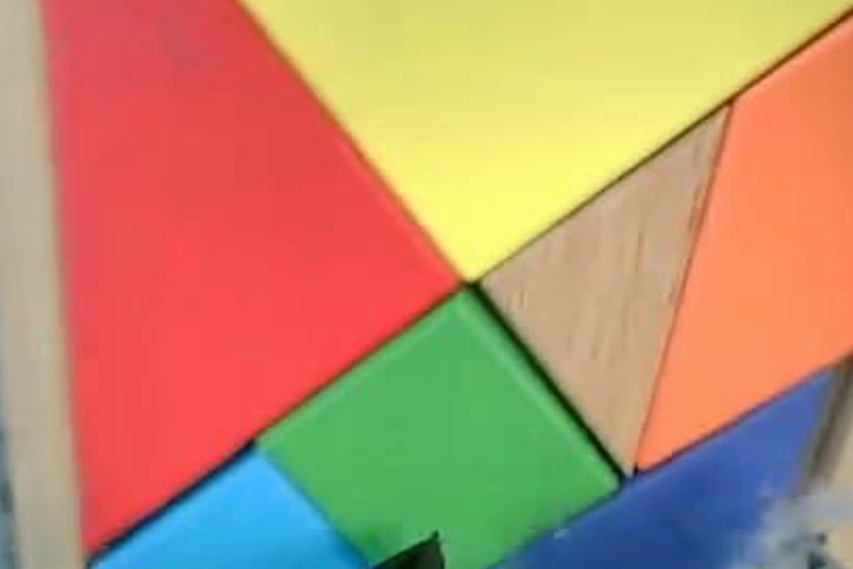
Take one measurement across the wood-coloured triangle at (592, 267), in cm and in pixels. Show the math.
Physical span: about 2.0 cm
Endpoints: (524, 249), (681, 291)
Span in the image = sqrt((681 - 524)^2 + (291 - 249)^2) = 163 px
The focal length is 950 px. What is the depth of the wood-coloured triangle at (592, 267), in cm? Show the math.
Depth = focal length * physical span / span in the image = 950 * 2.0 / 163 = 11.7 cm
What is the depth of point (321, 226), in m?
0.113
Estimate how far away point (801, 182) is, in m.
0.109
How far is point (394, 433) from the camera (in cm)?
12.6
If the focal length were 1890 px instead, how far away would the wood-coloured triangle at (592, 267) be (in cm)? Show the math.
Depth = focal length * physical span / span in the image = 1890 * 2.0 / 163 = 23.2 cm
